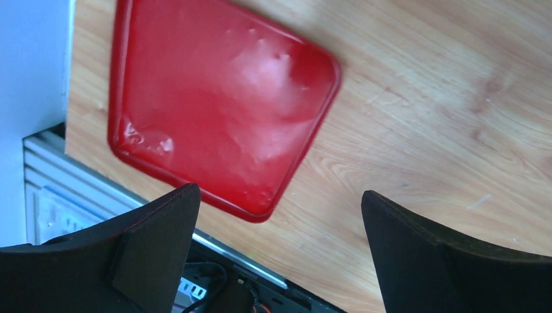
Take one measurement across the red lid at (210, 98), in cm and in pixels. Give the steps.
Physical size: about 19.3 cm
Edge pixels: (112, 51), (308, 145)
Apparent size = sqrt((308 - 112)^2 + (145 - 51)^2) = 217 px
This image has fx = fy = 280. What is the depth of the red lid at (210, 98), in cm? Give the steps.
Distance = focal length * physical size / apparent size = 280 * 19.3 / 217 = 24.9 cm
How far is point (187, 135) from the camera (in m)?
0.277
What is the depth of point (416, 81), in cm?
20.7
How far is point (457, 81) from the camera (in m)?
0.201
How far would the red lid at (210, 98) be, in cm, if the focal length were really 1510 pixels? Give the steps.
Distance = focal length * physical size / apparent size = 1510 * 19.3 / 217 = 134.3 cm
